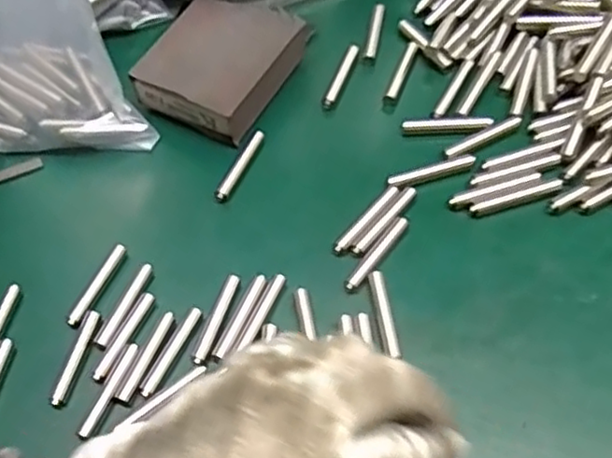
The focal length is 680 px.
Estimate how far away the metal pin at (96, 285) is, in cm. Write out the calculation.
Edges: (123, 246), (69, 325)
Actual span: about 4.9 cm
Span in the image = sqrt((123 - 69)^2 + (325 - 246)^2) = 96 px
Depth = focal length * actual span / span in the image = 680 * 4.9 / 96 = 34.7 cm
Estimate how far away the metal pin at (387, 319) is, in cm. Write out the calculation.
Edges: (373, 271), (393, 358)
Actual span: about 4.2 cm
Span in the image = sqrt((393 - 373)^2 + (358 - 271)^2) = 89 px
Depth = focal length * actual span / span in the image = 680 * 4.2 / 89 = 32.1 cm
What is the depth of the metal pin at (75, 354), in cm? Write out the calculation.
Edges: (96, 311), (54, 407)
Actual span: about 4.9 cm
Span in the image = sqrt((96 - 54)^2 + (407 - 311)^2) = 105 px
Depth = focal length * actual span / span in the image = 680 * 4.9 / 105 = 31.7 cm
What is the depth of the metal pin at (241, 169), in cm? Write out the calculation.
Edges: (261, 131), (217, 201)
Actual span: about 4.6 cm
Span in the image = sqrt((261 - 217)^2 + (201 - 131)^2) = 83 px
Depth = focal length * actual span / span in the image = 680 * 4.6 / 83 = 37.7 cm
